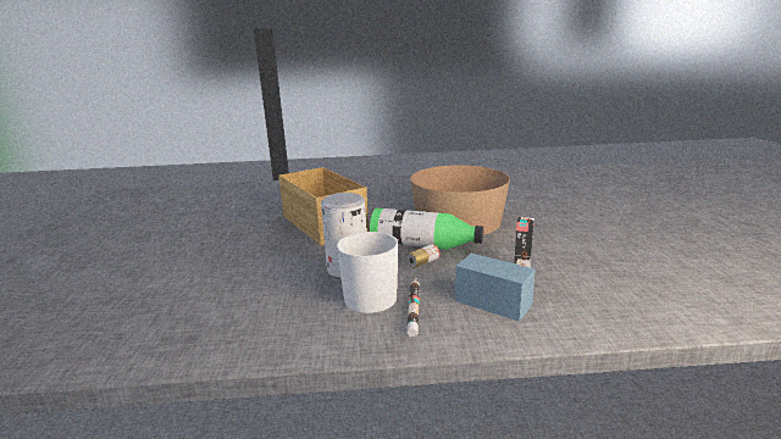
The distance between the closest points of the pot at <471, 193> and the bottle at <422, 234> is 0.016 metres.
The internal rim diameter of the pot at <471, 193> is 0.187 metres.
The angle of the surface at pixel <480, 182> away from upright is 8°.
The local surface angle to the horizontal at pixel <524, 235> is 90°.
